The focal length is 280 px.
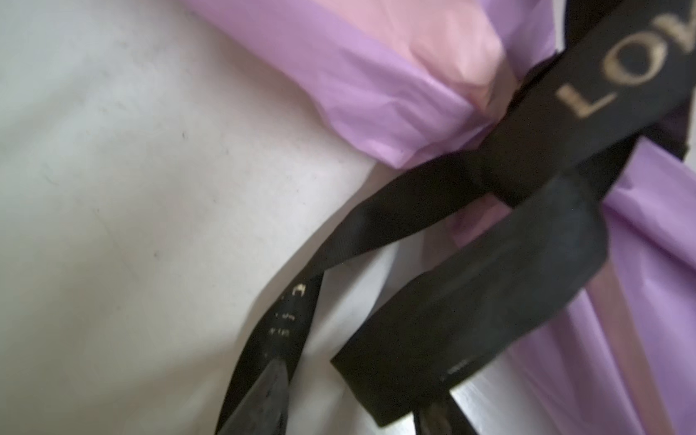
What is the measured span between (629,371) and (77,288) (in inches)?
7.42

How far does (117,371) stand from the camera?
0.358 feet

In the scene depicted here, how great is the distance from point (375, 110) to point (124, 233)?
0.115 meters

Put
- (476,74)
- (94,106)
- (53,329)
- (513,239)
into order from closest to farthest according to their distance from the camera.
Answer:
(513,239) → (476,74) → (53,329) → (94,106)

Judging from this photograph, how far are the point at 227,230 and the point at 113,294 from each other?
5.0 cm

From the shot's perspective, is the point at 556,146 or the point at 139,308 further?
the point at 139,308

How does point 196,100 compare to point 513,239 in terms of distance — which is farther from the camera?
point 196,100

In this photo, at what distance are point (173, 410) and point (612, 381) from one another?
0.475 feet

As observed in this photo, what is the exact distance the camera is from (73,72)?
0.134 m

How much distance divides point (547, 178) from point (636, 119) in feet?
0.062

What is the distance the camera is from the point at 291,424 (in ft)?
0.363

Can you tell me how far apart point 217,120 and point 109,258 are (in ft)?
0.235

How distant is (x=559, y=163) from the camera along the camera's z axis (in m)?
0.064

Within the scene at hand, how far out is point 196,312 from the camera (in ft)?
0.380

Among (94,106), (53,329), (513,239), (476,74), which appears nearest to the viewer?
(513,239)

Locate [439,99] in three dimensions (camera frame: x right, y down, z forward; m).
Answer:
(0.029, -0.034, 0.087)

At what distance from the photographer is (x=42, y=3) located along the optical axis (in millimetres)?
142

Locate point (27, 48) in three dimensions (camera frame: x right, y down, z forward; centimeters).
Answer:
(-15.4, -7.6, 13.6)

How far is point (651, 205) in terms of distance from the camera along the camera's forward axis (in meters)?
0.082

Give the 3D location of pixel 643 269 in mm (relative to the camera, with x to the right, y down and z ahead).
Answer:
(95, 16, 88)

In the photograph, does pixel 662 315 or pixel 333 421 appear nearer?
pixel 662 315

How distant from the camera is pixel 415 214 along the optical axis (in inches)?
4.16

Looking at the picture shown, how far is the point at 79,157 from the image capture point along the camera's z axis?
0.125 meters
